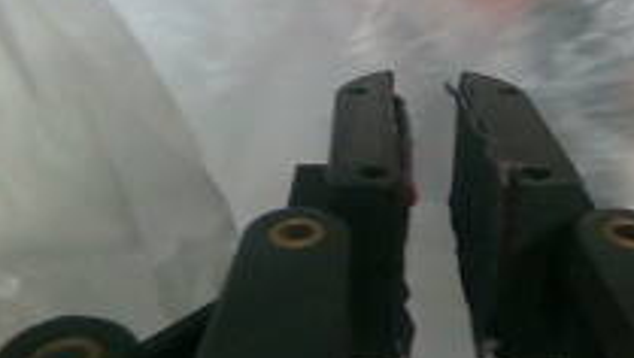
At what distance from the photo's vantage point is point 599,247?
68mm

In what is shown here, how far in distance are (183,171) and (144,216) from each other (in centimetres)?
1.5

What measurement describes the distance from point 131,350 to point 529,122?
0.058 m

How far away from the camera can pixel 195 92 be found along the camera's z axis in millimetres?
174

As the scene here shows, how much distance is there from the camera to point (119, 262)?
0.165m

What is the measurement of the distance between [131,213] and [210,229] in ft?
0.068

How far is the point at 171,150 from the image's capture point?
0.172 metres

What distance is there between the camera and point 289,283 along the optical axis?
65 millimetres

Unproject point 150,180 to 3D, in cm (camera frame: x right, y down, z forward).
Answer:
(-4.2, 0.0, 17.1)

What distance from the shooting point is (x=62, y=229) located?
0.557ft

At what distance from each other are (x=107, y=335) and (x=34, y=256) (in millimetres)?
116

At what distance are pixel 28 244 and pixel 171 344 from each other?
11.7cm

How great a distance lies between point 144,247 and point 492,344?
10.6 centimetres

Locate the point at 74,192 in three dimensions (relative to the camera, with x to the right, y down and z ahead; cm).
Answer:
(-6.1, 0.3, 17.1)

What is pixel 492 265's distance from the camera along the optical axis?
8.0 cm

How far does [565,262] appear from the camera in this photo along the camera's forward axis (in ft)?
0.242

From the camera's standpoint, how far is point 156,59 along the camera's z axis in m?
0.178

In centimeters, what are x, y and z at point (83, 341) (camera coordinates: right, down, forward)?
(-2.1, 1.5, 6.4)
